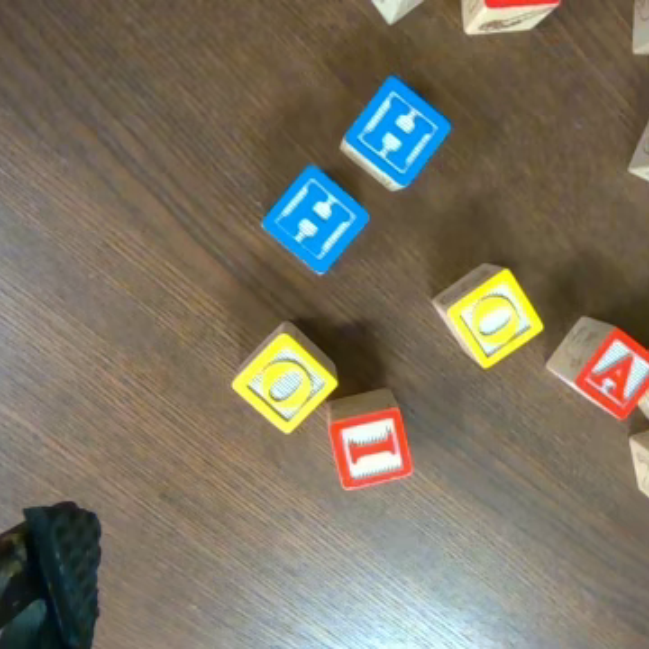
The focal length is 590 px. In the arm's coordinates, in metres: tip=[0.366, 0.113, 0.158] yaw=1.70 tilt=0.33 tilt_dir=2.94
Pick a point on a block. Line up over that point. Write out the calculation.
Block: pixel (287, 377)
Where the gripper would land: (340, 348)
Gap right in the picture ≈ -0.022 m
Gap up in the picture ≈ -0.006 m
Picture right, in the arm's axes = (cos(yaw), sin(yaw)) = (cos(1.70), sin(1.70)) = (-0.129, 0.992)
Picture up, in the arm's axes = (-sin(yaw), cos(yaw)) = (-0.992, -0.129)
Move = gap right * picture right + gap up * picture up = -0.022 * (-0.129, 0.992) + (-0.006) * (-0.992, -0.129) = (0.009, -0.021) m
Goal = tip + move = (0.366, 0.113) + (0.009, -0.021) = (0.375, 0.092) m
Length of the move = sqrt(0.009^2 + (-0.021)^2) = 0.023 m
Lined up before moving (within 0.02 m)? 0.023 >= 0.02, so no
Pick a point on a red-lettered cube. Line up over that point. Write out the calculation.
Red-lettered cube: pixel (599, 361)
Where the gripper would land: (340, 348)
Gap right in the picture ≈ 0.106 m
Gap up in the picture ≈ -0.001 m
Picture right, in the arm's axes = (cos(yaw), sin(yaw)) = (cos(1.70), sin(1.70)) = (-0.129, 0.992)
Picture up, in the arm's axes = (-sin(yaw), cos(yaw)) = (-0.992, -0.129)
Move = gap right * picture right + gap up * picture up = 0.106 * (-0.129, 0.992) + (-0.001) * (-0.992, -0.129) = (-0.013, 0.105) m
Goal = tip + move = (0.366, 0.113) + (-0.013, 0.105) = (0.353, 0.218) m
Length of the move = sqrt((-0.013)^2 + 0.105^2) = 0.106 m
Lined up before moving (within 0.02 m)? 0.106 >= 0.02, so no
